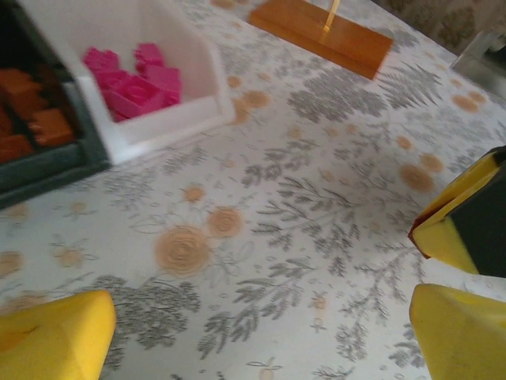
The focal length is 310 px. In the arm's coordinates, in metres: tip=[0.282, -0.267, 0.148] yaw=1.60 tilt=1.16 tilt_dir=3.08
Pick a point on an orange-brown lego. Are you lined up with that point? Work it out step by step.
Orange-brown lego: pixel (51, 130)
Where the gripper would land if lowered vertically: (220, 376)
Error right in the picture ≈ -0.146 m
Error up in the picture ≈ 0.155 m
Picture right, in the arm's axes = (cos(yaw), sin(yaw)) = (cos(1.60), sin(1.60)) = (-0.029, 1.000)
Picture up, in the arm's axes = (-sin(yaw), cos(yaw)) = (-1.000, -0.029)
Move = error right * picture right + error up * picture up = -0.146 * (-0.029, 1.000) + 0.155 * (-1.000, -0.029) = (-0.151, -0.150) m
Target = tip + move = (0.282, -0.267) + (-0.151, -0.150) = (0.131, -0.417) m
Distance to move = sqrt((-0.151)^2 + (-0.150)^2) = 0.213 m
Lined up (within 0.02 m)? 0.213 >= 0.02, so no
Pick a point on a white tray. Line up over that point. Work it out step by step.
White tray: pixel (74, 25)
Where the gripper would land if lowered vertically: (220, 376)
Error right in the picture ≈ -0.171 m
Error up in the picture ≈ 0.288 m
Picture right, in the arm's axes = (cos(yaw), sin(yaw)) = (cos(1.60), sin(1.60)) = (-0.029, 1.000)
Picture up, in the arm's axes = (-sin(yaw), cos(yaw)) = (-1.000, -0.029)
Move = error right * picture right + error up * picture up = -0.171 * (-0.029, 1.000) + 0.288 * (-1.000, -0.029) = (-0.283, -0.179) m
Target = tip + move = (0.282, -0.267) + (-0.283, -0.179) = (-0.001, -0.446) m
Distance to move = sqrt((-0.283)^2 + (-0.179)^2) = 0.335 m
Lined up to begin with (within 0.02 m)? 0.335 >= 0.02, so no
